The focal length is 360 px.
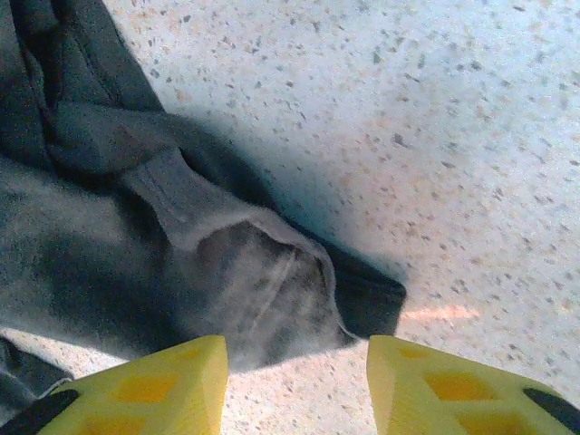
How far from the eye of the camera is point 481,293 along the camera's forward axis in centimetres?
14.5

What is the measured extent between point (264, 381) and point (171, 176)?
0.127m

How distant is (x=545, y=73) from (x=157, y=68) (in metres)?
0.152

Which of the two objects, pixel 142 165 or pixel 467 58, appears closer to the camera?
pixel 467 58

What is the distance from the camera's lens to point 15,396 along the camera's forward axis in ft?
0.909

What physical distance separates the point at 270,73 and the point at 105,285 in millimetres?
111

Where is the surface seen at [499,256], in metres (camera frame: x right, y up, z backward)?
(0.082, -0.014, -0.139)

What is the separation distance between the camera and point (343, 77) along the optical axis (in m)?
0.136

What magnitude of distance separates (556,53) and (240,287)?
0.456 ft

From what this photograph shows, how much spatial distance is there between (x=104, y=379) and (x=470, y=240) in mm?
131

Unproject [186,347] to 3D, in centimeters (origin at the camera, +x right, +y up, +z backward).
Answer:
(-2.5, -3.0, -8.3)

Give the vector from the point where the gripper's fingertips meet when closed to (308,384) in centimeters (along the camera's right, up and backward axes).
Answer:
(0.8, -5.2, -9.5)

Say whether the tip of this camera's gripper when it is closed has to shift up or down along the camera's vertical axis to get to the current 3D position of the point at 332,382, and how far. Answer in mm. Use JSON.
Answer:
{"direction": "down", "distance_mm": 49}

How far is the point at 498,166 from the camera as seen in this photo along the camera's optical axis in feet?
0.423

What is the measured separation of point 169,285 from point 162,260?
1.1 cm

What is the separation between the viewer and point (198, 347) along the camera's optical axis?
0.082 metres

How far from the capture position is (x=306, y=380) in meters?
0.187

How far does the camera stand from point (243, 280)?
0.146m

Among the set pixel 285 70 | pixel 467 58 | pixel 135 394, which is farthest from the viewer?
pixel 285 70

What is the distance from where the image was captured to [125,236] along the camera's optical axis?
0.500 feet

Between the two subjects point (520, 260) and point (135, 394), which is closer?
point (135, 394)

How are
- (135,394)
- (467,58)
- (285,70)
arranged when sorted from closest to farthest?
(135,394) → (467,58) → (285,70)

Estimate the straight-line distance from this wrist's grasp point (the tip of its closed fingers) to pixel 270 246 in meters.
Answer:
0.055

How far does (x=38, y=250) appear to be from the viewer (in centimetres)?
13.6

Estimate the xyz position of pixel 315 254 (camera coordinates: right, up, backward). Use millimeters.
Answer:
(10, -13, -140)

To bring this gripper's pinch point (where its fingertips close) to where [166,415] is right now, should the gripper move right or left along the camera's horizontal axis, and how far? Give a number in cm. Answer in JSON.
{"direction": "left", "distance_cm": 2.1}

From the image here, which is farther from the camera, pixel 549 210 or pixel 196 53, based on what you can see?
pixel 196 53
